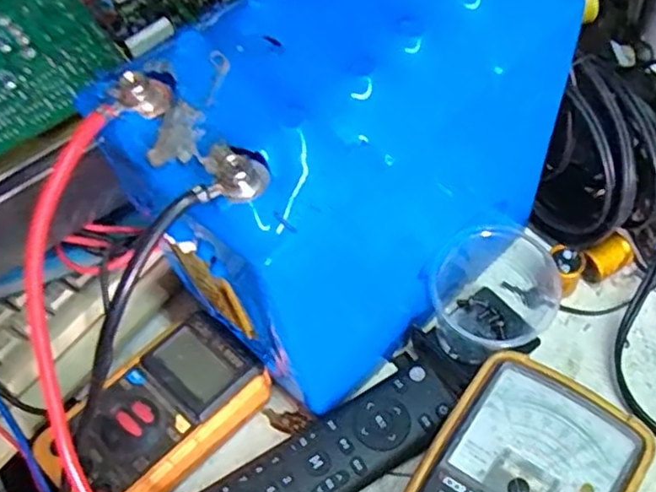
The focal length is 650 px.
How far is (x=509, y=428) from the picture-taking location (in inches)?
11.80

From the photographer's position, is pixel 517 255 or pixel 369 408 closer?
pixel 369 408

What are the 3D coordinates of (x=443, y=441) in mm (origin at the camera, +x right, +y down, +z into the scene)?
(56, 95, 301)

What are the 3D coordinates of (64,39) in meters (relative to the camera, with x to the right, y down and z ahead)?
(-0.127, -0.098, 0.358)

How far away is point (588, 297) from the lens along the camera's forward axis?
378mm

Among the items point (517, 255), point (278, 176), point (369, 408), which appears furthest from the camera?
point (517, 255)

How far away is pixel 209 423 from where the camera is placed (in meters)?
0.33

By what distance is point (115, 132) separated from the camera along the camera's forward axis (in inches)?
10.24

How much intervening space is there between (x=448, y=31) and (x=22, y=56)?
21.5cm

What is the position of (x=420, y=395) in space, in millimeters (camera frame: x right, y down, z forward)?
(50, 81, 339)

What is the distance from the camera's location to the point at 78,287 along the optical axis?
15.50 inches

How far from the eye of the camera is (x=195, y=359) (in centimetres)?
35.0

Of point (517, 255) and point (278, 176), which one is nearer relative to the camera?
point (278, 176)

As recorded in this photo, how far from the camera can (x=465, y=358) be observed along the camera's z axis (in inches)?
13.91

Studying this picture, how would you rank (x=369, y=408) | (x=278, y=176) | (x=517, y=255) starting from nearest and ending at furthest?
(x=278, y=176) → (x=369, y=408) → (x=517, y=255)

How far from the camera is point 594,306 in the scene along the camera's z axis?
0.38 metres

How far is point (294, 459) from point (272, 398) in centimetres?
4.8

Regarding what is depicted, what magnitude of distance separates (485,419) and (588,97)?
0.564ft

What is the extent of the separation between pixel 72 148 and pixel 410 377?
0.642ft

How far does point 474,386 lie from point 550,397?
37 mm

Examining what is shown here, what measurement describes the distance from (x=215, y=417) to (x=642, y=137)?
26.0 cm

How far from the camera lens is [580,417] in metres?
0.30
